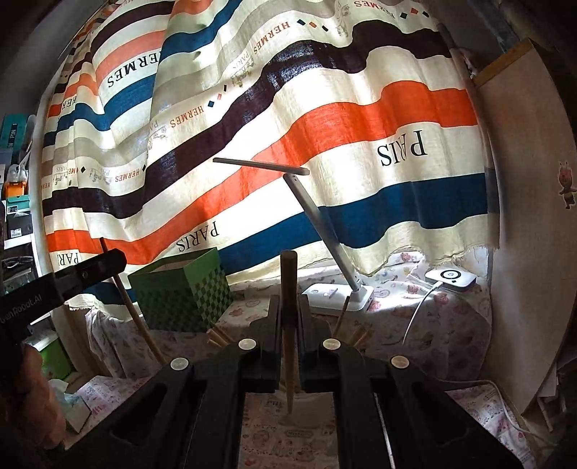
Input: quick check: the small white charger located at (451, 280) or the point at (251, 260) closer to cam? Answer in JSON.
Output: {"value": "small white charger located at (451, 280)"}
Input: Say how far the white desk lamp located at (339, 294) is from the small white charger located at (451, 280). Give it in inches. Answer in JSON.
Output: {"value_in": 8.1}
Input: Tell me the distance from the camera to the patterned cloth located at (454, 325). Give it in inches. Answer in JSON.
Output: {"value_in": 11.7}
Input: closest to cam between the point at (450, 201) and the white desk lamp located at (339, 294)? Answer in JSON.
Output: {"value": "point at (450, 201)"}
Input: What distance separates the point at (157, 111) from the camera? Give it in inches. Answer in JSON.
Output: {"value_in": 13.1}
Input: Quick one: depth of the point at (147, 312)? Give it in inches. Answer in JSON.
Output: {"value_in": 15.3}
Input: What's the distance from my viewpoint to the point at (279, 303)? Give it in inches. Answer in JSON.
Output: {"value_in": 4.3}
